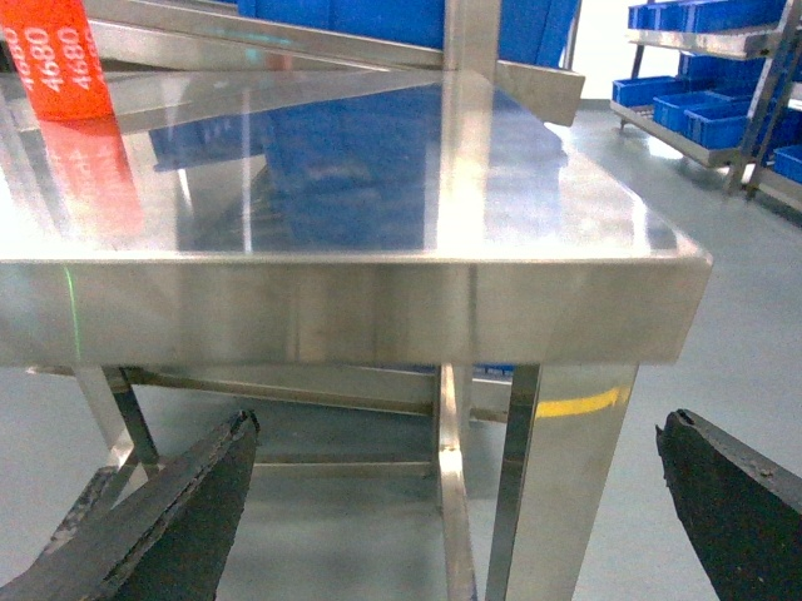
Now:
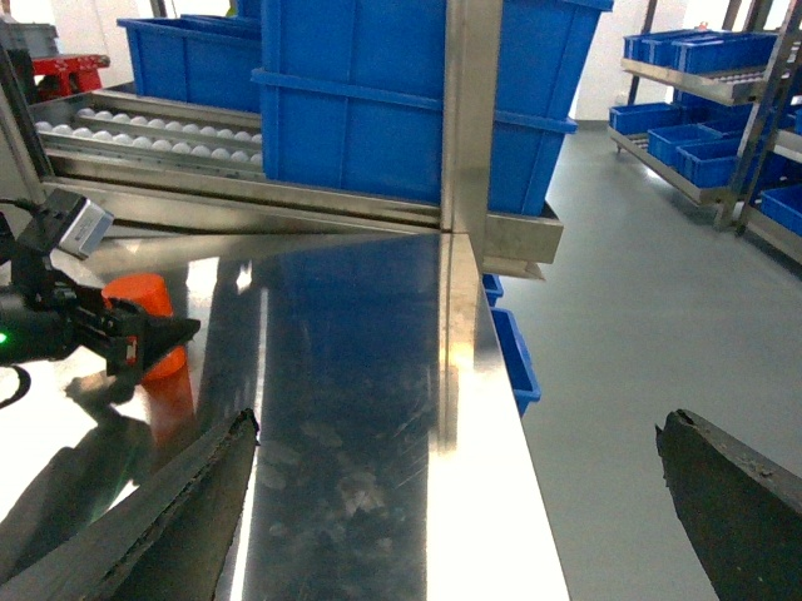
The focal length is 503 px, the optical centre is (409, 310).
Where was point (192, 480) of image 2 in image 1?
on the gripper
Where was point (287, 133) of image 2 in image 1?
out of view
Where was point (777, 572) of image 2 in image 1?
on the gripper
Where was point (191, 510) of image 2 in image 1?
on the gripper
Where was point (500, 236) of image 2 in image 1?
[512, 87]
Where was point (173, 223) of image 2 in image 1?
[132, 60]
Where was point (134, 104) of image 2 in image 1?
out of view
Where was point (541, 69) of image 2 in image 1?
out of view
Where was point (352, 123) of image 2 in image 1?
out of view
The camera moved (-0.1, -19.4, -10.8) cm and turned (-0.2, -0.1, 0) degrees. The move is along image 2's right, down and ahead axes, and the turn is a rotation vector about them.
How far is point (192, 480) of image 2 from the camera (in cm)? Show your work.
In image 1: it moves with the camera, so can't triangulate
Depth by eye ~ 7.6 cm
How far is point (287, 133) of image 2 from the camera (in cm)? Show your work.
In image 1: out of view, so can't triangulate
Depth by eye ~ 76.2 cm
